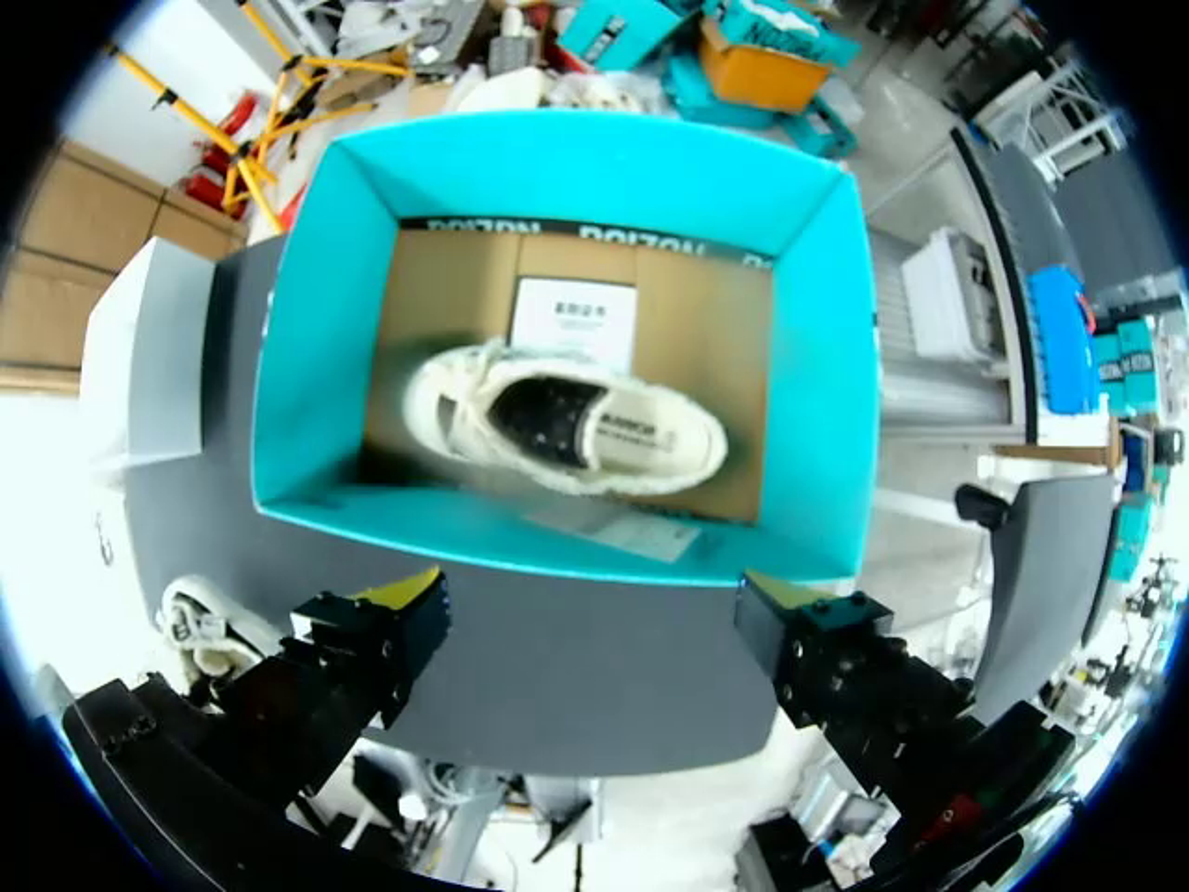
- From this view, does the shoe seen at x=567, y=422 appear wider than 10 cm?
Options: No | Yes
- No
- To place the shoe at the teal cardboard shoebox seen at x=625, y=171, would a person move it down or up in the picture?
Options: up | down
- up
